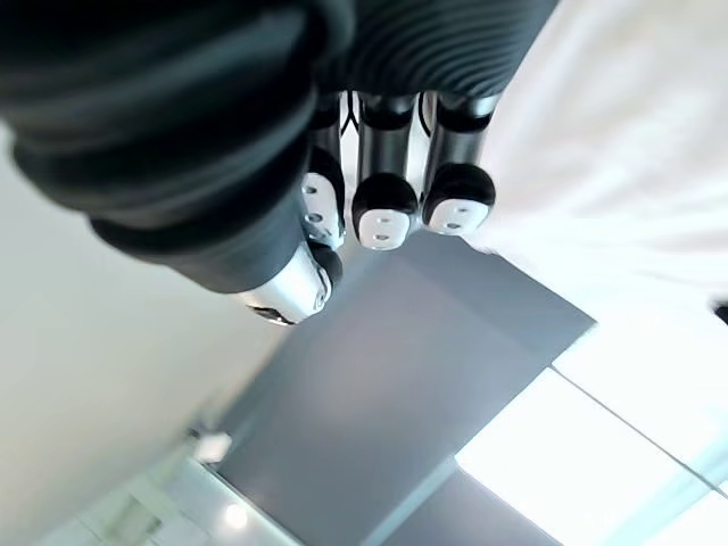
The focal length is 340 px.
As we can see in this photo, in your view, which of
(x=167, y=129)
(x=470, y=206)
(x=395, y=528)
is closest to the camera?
(x=167, y=129)

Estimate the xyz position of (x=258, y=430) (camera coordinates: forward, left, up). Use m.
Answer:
(1.480, 0.413, -0.622)

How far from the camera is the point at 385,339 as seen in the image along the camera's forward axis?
1.639 meters

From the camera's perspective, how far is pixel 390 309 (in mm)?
1667

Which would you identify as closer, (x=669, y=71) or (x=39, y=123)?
(x=39, y=123)

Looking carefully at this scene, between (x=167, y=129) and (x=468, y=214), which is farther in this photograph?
(x=468, y=214)

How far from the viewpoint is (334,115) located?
0.098 metres

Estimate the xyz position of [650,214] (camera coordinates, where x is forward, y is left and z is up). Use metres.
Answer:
(0.181, -0.157, 0.038)

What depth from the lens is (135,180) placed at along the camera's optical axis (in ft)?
0.145

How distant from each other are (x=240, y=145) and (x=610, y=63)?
18.2cm

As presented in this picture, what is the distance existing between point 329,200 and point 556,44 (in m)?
0.134

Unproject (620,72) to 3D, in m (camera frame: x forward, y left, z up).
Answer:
(0.149, -0.117, 0.094)

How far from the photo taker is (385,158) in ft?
0.408

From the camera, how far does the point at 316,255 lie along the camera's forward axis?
114mm

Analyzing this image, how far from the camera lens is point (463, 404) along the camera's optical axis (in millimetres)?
1657

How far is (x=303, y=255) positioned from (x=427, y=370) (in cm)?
166.1

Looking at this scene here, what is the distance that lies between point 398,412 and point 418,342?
33.6 cm

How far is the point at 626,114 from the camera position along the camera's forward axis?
15.9cm

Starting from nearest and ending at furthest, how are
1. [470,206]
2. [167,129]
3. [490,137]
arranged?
[167,129] < [470,206] < [490,137]

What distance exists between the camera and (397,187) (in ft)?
0.384

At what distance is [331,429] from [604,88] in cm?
157.5

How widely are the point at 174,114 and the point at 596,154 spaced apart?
20.4 cm

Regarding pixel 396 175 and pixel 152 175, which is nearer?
pixel 152 175
